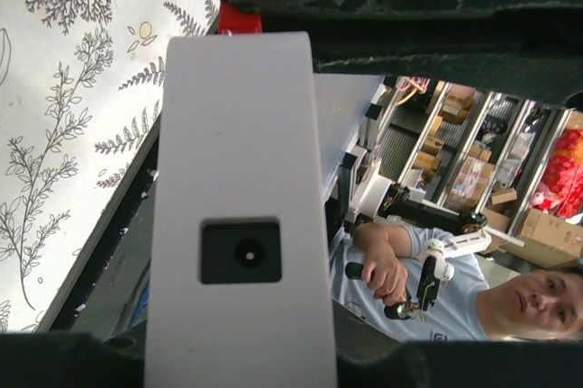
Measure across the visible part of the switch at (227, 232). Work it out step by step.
Physical span ~ 3.0 cm
Edge pixels: (153, 232), (325, 232)
Span in pixels = 325 - 153 = 172 px
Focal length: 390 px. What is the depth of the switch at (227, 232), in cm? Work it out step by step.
Distance from the camera = focal length * physical span / span in pixels = 390 * 3.0 / 172 = 6.8 cm
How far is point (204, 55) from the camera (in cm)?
7.5
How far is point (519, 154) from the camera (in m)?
3.43
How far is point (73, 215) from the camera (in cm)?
18.2
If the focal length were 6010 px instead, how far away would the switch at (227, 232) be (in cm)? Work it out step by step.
Distance from the camera = focal length * physical span / span in pixels = 6010 * 3.0 / 172 = 104.8 cm
